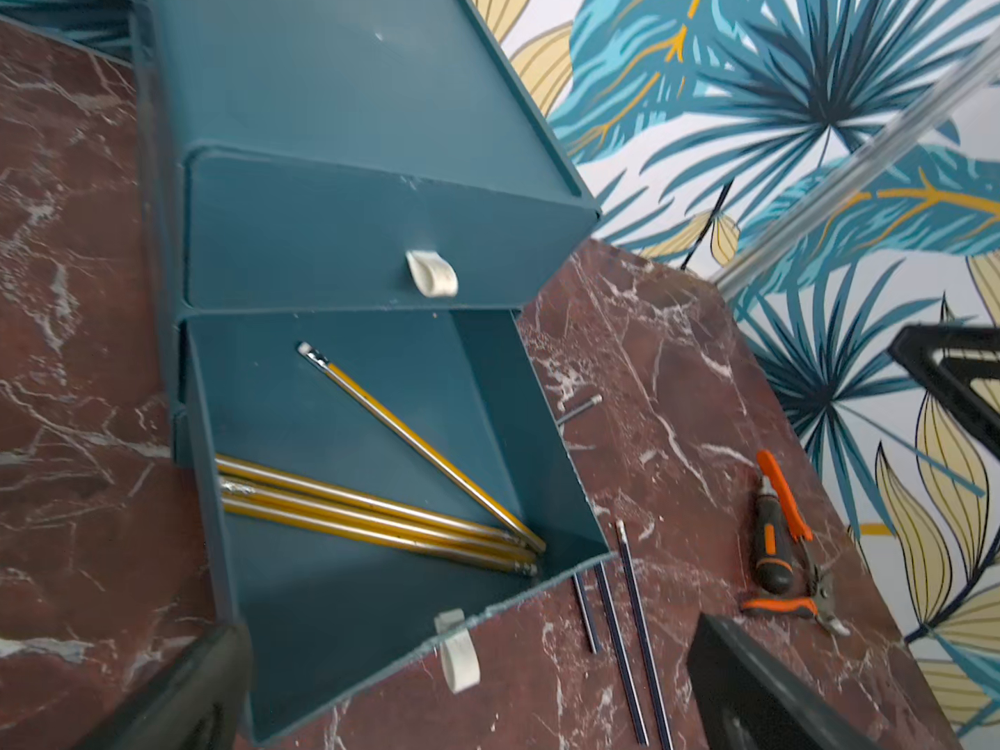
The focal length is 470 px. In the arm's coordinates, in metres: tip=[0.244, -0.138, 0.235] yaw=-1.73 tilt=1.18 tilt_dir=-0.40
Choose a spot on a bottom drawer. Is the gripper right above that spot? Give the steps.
Bottom drawer: pixel (338, 604)
Spot straight below the gripper: (289, 698)
Offset right in the picture ≈ 0.015 m
Offset up in the picture ≈ 0.038 m
Picture right, in the arm's axes = (cos(yaw), sin(yaw)) = (cos(-1.73), sin(-1.73)) = (-0.159, -0.987)
Picture up, in the arm's axes = (-sin(yaw), cos(yaw)) = (0.987, -0.159)
Move = offset right × picture right + offset up × picture up = 0.015 × (-0.159, -0.987) + 0.038 × (0.987, -0.159) = (0.035, -0.021) m
New position = tip + move = (0.244, -0.138) + (0.035, -0.021) = (0.279, -0.159) m
Length of the move = √(0.035² + (-0.021)²) = 0.041 m
Lined up (within 0.02 m)? 0.041 ≥ 0.02, so no
